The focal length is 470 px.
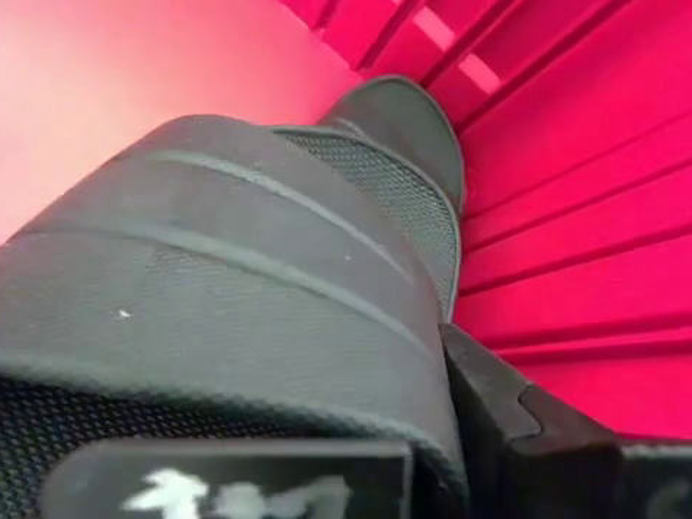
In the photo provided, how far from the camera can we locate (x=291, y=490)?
0.117 ft

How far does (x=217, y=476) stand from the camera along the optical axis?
36mm

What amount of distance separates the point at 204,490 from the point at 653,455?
33 mm

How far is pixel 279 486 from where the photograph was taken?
36mm

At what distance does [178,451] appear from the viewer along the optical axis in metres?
0.035

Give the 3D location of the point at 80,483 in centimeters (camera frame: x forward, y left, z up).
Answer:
(3.7, 2.0, -1.7)

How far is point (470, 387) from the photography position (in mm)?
72

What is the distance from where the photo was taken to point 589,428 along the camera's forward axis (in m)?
0.058

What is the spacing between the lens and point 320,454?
0.035 meters

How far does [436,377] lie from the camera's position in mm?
73

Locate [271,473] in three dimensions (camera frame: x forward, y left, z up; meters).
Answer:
(0.035, 0.006, -0.016)

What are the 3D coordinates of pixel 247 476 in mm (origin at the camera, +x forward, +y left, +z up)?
(36, 7, -16)

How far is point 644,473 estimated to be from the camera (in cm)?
3.3
